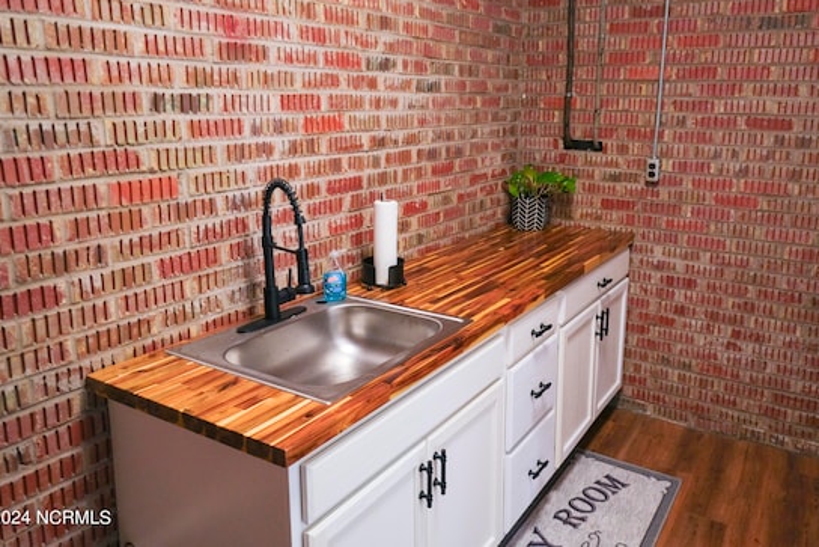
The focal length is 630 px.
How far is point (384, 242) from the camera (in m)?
2.080
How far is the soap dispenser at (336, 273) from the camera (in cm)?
192.7
